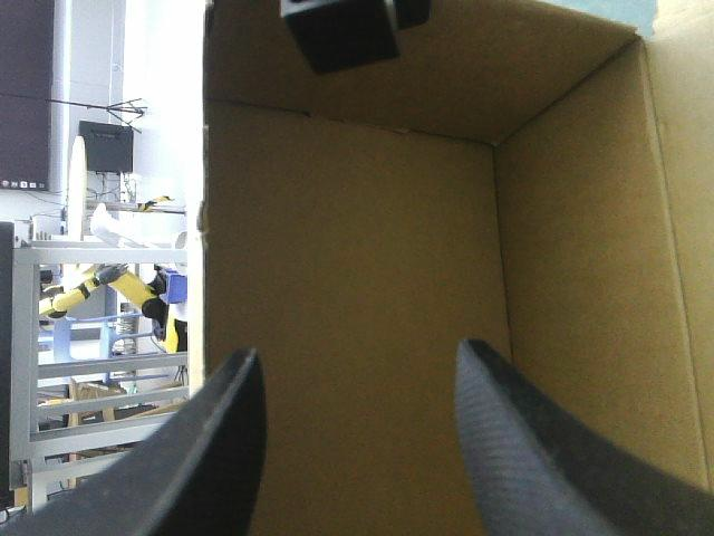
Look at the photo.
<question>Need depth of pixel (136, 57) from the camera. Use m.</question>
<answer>4.765 m</answer>
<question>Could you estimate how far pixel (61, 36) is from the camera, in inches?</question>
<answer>175.8 in</answer>
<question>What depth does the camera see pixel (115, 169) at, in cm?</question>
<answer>459.8 cm</answer>
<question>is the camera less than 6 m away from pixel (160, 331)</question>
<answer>yes</answer>
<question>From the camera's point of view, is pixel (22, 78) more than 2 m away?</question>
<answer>yes</answer>
